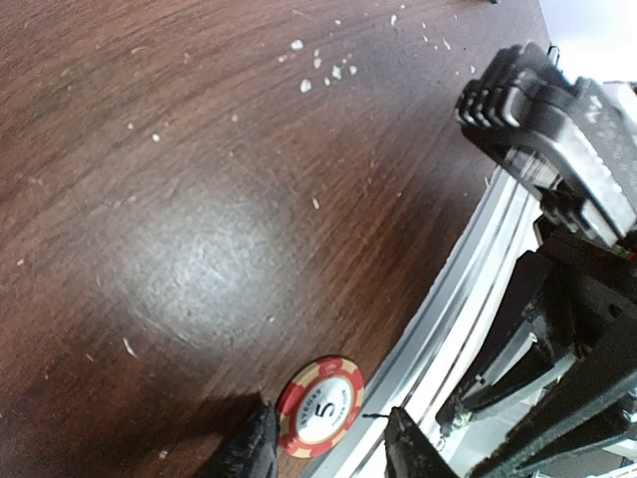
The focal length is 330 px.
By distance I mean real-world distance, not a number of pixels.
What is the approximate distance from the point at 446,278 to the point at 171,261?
13.2 centimetres

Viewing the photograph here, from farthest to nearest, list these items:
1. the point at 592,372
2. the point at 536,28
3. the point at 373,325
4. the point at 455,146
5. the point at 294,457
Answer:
the point at 536,28 → the point at 455,146 → the point at 373,325 → the point at 294,457 → the point at 592,372

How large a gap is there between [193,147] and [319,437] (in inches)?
4.08

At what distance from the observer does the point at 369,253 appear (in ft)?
0.387

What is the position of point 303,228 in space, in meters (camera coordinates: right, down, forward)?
(-0.007, -0.006, 0.097)

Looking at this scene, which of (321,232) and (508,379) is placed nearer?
(321,232)

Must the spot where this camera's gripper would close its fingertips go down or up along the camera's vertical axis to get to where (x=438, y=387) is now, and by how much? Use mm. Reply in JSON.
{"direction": "down", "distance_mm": 25}

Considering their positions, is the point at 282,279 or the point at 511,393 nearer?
the point at 282,279

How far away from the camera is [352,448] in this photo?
126mm

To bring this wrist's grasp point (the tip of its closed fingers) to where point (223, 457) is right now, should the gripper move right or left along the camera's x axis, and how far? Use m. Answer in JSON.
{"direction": "left", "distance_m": 0.025}

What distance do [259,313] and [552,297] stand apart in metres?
0.111

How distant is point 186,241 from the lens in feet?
0.242

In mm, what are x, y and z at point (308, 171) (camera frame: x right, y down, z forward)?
(-6, -22, 96)

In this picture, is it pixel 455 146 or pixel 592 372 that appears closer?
pixel 592 372

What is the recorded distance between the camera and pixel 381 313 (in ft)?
0.417

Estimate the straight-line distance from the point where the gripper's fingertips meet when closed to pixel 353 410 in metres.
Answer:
0.032

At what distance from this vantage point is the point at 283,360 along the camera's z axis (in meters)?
0.097

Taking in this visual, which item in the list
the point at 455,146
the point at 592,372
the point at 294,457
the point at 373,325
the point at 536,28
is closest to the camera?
the point at 592,372

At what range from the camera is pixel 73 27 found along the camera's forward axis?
4.7 cm

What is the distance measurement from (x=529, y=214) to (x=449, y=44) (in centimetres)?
17.6

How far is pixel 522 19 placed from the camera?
0.841ft

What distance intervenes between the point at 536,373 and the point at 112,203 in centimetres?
17.0

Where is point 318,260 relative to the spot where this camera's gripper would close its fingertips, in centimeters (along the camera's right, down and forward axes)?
(-0.4, -5.0, 0.9)

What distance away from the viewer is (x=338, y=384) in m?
0.113

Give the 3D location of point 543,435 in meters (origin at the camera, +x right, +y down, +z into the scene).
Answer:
(0.066, 0.057, 0.076)

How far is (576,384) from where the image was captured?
0.246 feet

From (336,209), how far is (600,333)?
0.123 m
